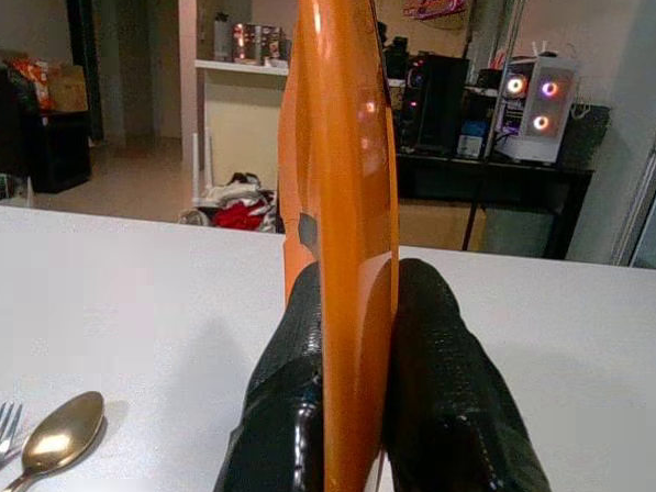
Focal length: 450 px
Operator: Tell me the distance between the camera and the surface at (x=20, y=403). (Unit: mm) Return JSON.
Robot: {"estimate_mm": 332}
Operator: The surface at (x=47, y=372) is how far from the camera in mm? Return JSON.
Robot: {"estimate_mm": 366}
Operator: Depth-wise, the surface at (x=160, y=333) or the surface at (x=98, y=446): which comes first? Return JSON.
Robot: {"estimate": "surface at (x=98, y=446)"}
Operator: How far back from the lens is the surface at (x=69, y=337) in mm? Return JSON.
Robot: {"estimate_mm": 415}
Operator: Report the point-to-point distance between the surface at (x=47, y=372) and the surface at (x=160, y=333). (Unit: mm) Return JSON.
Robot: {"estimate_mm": 97}
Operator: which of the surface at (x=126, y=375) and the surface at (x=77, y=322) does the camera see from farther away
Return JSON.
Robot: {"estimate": "surface at (x=77, y=322)"}
